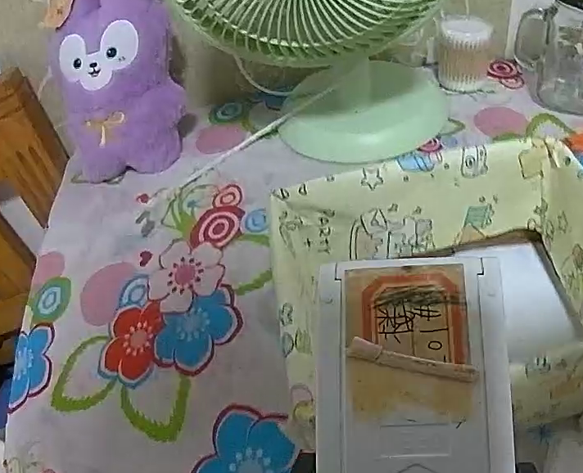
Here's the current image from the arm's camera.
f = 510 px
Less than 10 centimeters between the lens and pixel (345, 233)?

no

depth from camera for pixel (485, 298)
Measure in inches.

Roughly 4.3 inches.

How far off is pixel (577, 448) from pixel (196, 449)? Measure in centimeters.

Roughly 24.4 centimeters.

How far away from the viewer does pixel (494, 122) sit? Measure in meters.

Its depth is about 0.487 meters.

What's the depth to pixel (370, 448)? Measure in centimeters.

Depth: 10.0 centimeters.

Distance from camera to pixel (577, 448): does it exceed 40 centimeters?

no

